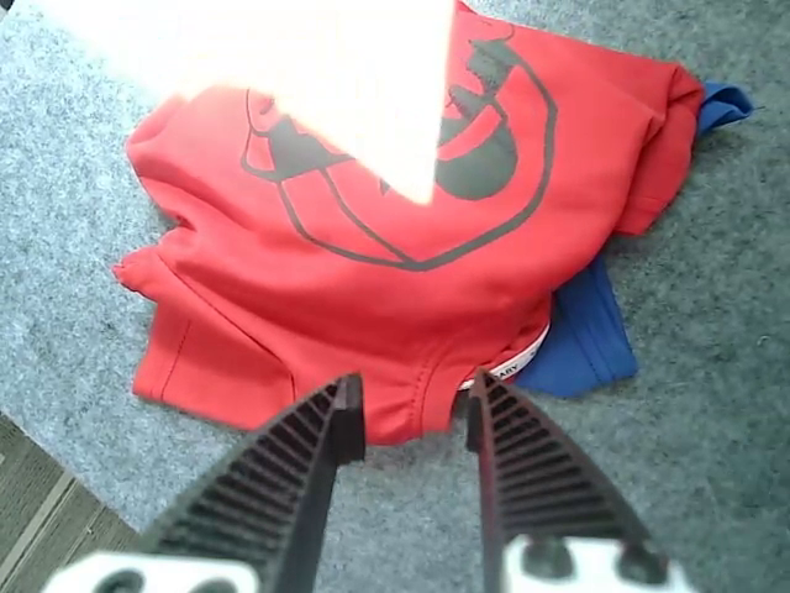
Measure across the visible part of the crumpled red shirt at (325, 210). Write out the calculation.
True span ≈ 20.8 cm
Endpoints: (143, 188), (601, 245)
Span in pixels = √((601 - 143)² + (245 - 188)²) = 462 px
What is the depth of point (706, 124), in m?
0.237
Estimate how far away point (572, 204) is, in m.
0.219
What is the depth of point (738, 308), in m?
0.252
